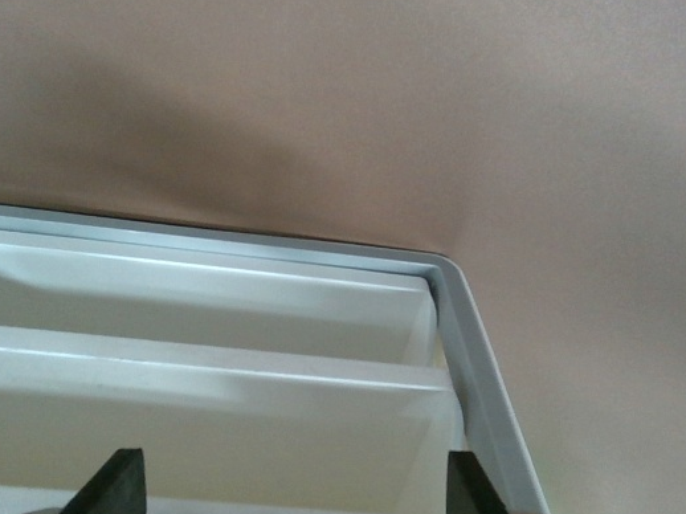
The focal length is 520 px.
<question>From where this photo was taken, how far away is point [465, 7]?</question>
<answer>Point [465, 7] is at a depth of 210mm.</answer>
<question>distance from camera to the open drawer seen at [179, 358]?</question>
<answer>The distance between the camera and the open drawer seen at [179, 358] comes out to 196mm.</answer>
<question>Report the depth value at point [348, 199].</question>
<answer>Point [348, 199] sits 259mm from the camera.</answer>
